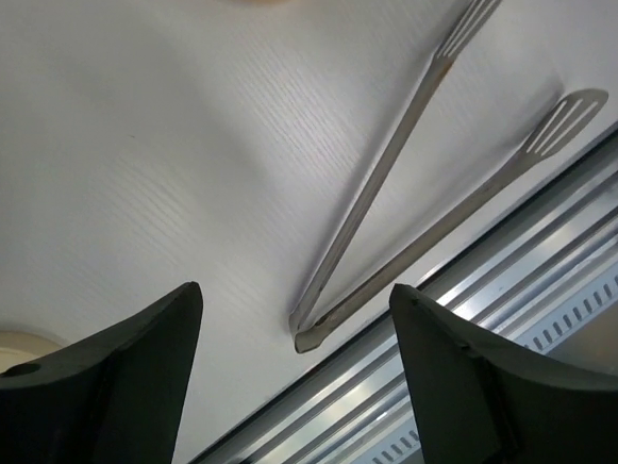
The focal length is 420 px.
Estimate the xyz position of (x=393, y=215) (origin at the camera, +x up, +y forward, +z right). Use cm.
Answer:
(1.2, 30.6, 6.2)

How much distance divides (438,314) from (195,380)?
0.26 meters

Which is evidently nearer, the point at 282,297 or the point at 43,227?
the point at 43,227

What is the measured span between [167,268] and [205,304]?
1.52 inches

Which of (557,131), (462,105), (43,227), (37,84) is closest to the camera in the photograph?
(37,84)

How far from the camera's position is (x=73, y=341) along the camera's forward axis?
0.29 metres

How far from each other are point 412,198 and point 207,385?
0.21 m

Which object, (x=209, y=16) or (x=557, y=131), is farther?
(x=557, y=131)

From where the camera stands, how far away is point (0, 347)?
26.5cm

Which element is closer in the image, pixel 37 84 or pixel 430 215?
pixel 37 84

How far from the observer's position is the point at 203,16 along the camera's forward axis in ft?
0.78

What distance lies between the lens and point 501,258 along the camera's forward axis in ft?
1.11

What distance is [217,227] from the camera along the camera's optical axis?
0.920ft

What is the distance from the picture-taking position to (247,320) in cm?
30.9

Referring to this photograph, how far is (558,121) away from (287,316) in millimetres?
250

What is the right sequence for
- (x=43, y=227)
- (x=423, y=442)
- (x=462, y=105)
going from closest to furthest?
(x=423, y=442) < (x=43, y=227) < (x=462, y=105)

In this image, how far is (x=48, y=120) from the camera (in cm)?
23.8

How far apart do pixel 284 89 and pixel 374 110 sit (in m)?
0.06

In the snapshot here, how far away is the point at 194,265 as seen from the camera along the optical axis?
286 mm

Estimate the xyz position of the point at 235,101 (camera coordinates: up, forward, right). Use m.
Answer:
(0.080, 0.256, -0.045)

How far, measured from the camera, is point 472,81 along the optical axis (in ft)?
0.93

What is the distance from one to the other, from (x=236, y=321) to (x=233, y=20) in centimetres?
20.1

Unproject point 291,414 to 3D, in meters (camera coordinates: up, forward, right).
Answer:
(-0.155, 0.348, -0.014)
